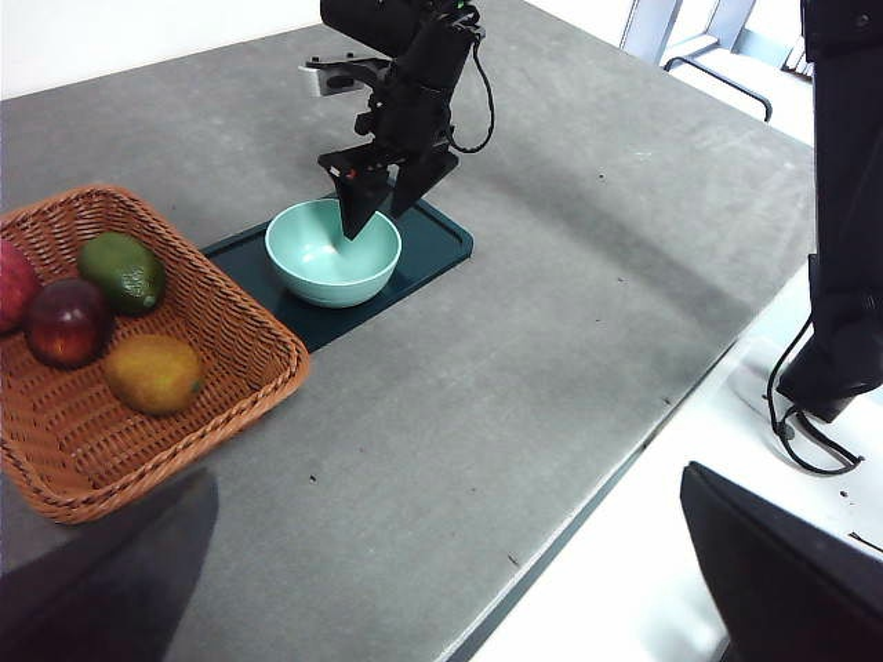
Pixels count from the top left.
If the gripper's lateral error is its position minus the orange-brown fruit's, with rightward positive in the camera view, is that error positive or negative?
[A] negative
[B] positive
[B] positive
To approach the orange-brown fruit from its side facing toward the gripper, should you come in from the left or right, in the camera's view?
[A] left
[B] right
[B] right
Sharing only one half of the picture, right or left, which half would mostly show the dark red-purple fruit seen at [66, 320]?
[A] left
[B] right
[A] left
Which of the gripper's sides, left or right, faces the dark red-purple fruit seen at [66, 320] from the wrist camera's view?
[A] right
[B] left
[B] left
